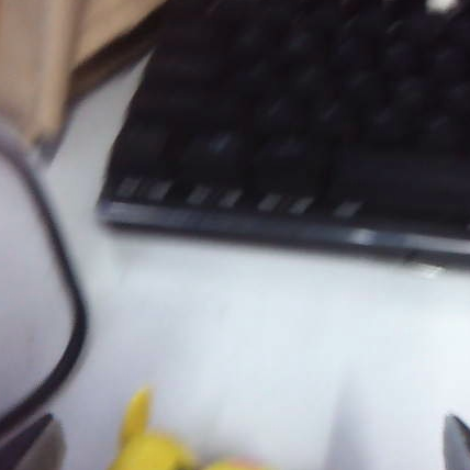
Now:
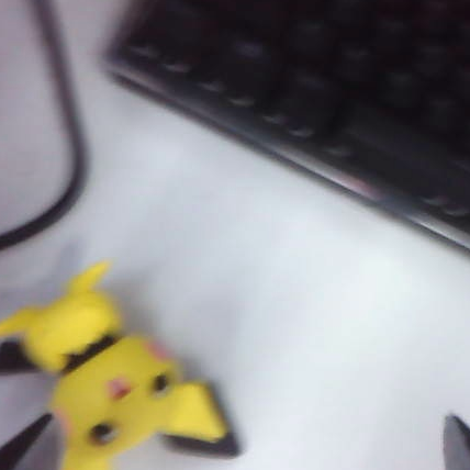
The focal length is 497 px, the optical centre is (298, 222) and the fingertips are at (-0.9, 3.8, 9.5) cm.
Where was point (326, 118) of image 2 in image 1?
[315, 177]
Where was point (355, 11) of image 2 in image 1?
[319, 78]
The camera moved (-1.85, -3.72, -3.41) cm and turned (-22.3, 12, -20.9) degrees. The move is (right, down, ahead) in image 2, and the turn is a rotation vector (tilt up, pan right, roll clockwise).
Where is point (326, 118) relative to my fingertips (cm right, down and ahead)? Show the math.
Match in image 1: (315, 177)
Lens distortion: small
Without the rotation = (315, 177) rotated by (22.3, -12, 20.9) degrees = (263, -44)
Parallax in y = -44 - 118 = -162 px
Pixels from centre = -44 - 222 = -266 px
Depth = (focal length * move down - pixels from centre * move ahead) / parallax = (497 * (-3.72) - (-266) * (-3.41)) / (-162) = (-1848.84 - 907.06) / (-162) = -2755.9 / (-162) = 17.0 cm
Right of the camera = (x - centre x) * depth / focal length = (326 - 298) * 17.0 / 497 = 1.0 cm
Down from the camera = (y - centre y) * depth / focal length = (118 - 222) * 17.0 / 497 = -3.6 cm
From the fingertips = (right, down, depth) - fingertips = (1.0, -3.6, 17.0) - (-0.9, 3.8, 9.5) = (1.9, -7.4, 7.5) cm
Between the fingers? no
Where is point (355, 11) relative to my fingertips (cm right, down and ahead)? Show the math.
Match in image 1: (319, 78)
Lens distortion: small
Without the rotation = (319, 78) rotated by (22.3, -12, 20.9) degrees = (311, -167)
Parallax in y = -167 - 11 = -178 px
Pixels from centre = -167 - 222 = -389 px
Depth = (focal length * move down - pixels from centre * move ahead) / parallax = (497 * (-3.72) - (-389) * (-3.41)) / (-178) = (-1848.84 - 1326.49) / (-178) = -3175.33 / (-178) = 17.8 cm
Right of the camera = (x - centre x) * depth / focal length = (355 - 298) * 17.8 / 497 = 2.0 cm
Down from the camera = (y - centre y) * depth / focal length = (11 - 222) * 17.8 / 497 = -7.6 cm
From the fingertips = (right, down, depth) - fingertips = (2.0, -7.6, 17.8) - (-0.9, 3.8, 9.5) = (2.9, -11.4, 8.3) cm
Between the fingers? no
